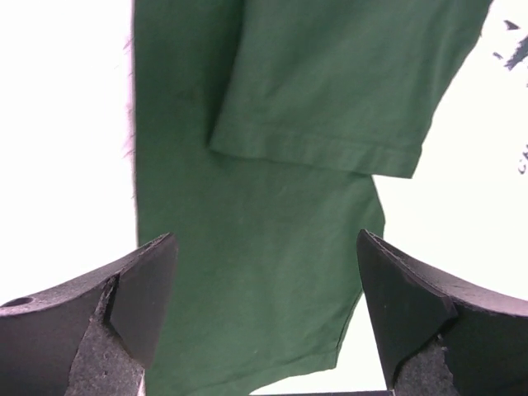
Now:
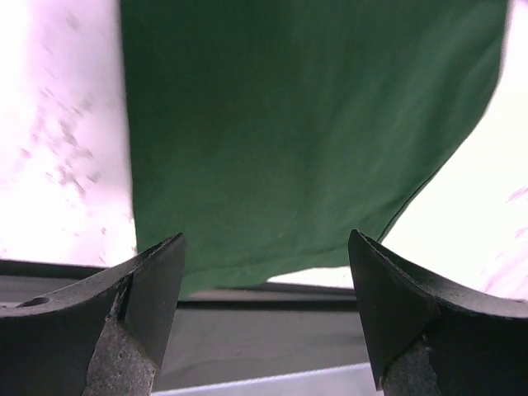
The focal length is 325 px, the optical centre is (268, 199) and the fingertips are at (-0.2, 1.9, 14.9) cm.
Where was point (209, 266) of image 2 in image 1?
[201, 386]
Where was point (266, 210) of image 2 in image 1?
[241, 333]
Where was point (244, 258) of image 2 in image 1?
[229, 375]
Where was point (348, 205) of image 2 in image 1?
[305, 318]
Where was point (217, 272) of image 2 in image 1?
[208, 390]
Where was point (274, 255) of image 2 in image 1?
[253, 369]
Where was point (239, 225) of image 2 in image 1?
[221, 348]
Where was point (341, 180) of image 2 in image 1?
[294, 301]
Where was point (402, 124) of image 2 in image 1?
[328, 256]
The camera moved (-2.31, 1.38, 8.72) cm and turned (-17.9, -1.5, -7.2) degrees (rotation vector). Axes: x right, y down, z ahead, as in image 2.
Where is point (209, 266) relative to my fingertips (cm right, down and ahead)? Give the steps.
Match in image 1: (201, 386)
Lens distortion: small
Corrected for the turn = (201, 386) rotated by (17.9, 1.5, 7.2) degrees = (202, 260)
Shift in x = 202 - 209 = -7 px, too small to triangulate
Depth: about 21.5 cm
Right of the camera = (x - centre x) * depth / focal length = (209 - 268) * 21.5 / 325 = -3.9 cm
Down from the camera = (y - centre y) * depth / focal length = (266 - 199) * 21.5 / 325 = 4.4 cm
Offset = (right, down, depth) - fingertips = (-3.9, 4.4, 21.5) - (-0.2, 1.9, 14.9) = (-3.7, 2.5, 6.6) cm
Between the fingers? no
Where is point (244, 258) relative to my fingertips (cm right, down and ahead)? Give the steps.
Match in image 1: (229, 375)
Lens distortion: small, but the parallax is too slight for a reliable depth
Depth: about 22.4 cm
Right of the camera = (x - centre x) * depth / focal length = (244 - 268) * 22.4 / 325 = -1.7 cm
Down from the camera = (y - centre y) * depth / focal length = (258 - 199) * 22.4 / 325 = 4.1 cm
Offset = (right, down, depth) - fingertips = (-1.7, 4.1, 22.4) - (-0.2, 1.9, 14.9) = (-1.5, 2.2, 7.5) cm
Between the fingers? no
